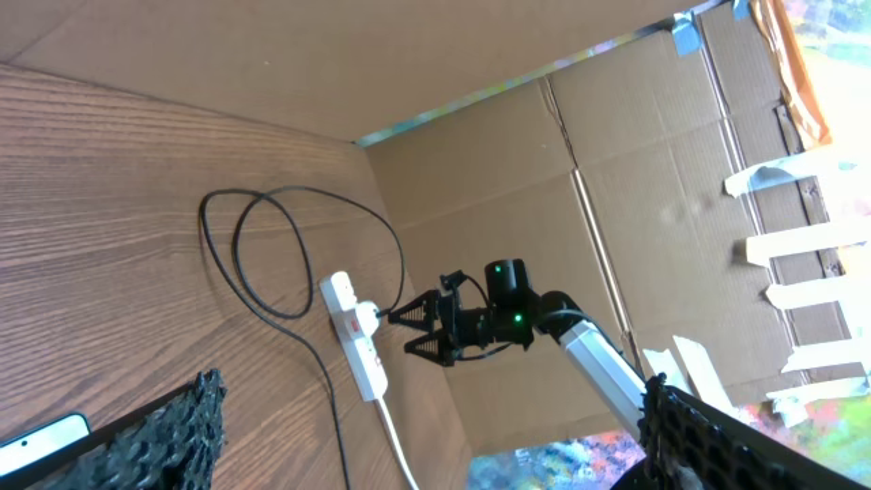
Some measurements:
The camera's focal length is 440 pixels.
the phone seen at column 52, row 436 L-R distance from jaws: 26 cm to the left
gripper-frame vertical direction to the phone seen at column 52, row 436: down
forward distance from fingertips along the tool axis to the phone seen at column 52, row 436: 14 cm
